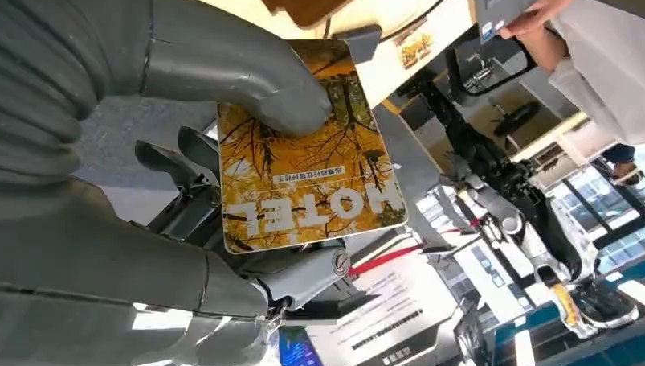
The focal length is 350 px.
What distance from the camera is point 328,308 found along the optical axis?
4.026 feet

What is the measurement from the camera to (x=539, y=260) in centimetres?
161.7

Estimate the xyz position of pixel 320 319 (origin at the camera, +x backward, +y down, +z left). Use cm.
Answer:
(-114.2, 45.0, 0.9)

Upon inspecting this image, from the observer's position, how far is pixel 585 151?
2497 mm

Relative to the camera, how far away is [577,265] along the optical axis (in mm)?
1645

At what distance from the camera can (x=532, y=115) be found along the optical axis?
2460mm

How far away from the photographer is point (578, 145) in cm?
249.8

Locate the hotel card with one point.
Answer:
[311, 145]

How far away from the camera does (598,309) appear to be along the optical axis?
5.584ft

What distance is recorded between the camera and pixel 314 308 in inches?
48.98
